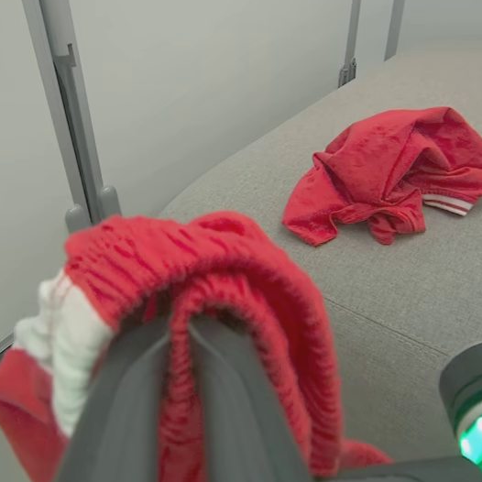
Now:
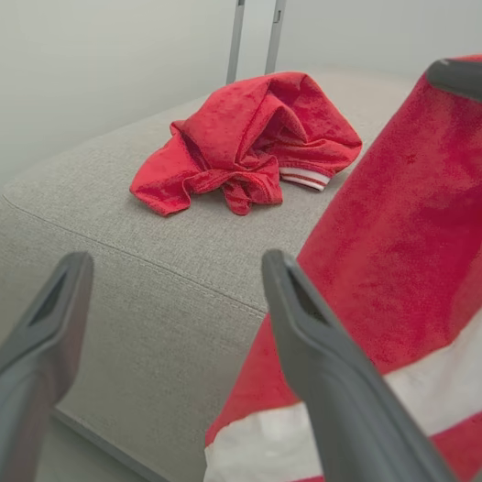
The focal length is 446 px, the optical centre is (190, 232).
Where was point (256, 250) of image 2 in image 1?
[403, 280]
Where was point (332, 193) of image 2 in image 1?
[475, 220]
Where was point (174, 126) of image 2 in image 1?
[317, 158]
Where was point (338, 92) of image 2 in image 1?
[473, 85]
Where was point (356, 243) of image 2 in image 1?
moved
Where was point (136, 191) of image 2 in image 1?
[287, 223]
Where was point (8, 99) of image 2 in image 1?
[149, 116]
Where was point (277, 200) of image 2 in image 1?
[420, 229]
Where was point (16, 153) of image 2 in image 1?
[156, 162]
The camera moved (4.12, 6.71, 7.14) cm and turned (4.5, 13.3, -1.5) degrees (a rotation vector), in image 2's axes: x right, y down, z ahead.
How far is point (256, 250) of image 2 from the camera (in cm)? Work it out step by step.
Match in image 1: (403, 280)
Lens distortion: small
Corrected for the turn = (403, 280) rotated by (-4.5, -13.3, 1.5) degrees = (287, 315)
Parallax in y = 315 − 250 = 65 px
Pixels from centre = 315 − 232 = 83 px
Depth = (focal length × move down − pixels from centre × move ahead) / parallax = (446 × 6.71 − 83 × 7.14) / 65 = (2992.66 − 592.62) / 65 = 2400.04 / 65 = 36.9 cm
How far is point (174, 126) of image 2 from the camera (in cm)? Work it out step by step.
Match in image 1: (317, 158)
Lens distortion: small
Corrected for the turn = (317, 158) rotated by (-4.5, -13.3, 1.5) degrees = (211, 198)
Parallax in y = 198 − 126 = 72 px
Pixels from centre = 198 − 232 = -34 px
Depth = (focal length × move down − pixels from centre × move ahead) / parallax = (446 × 6.71 − (-34) × 7.14) / 72 = (2992.66 − (-242.76)) / 72 = 3235.42 / 72 = 44.9 cm
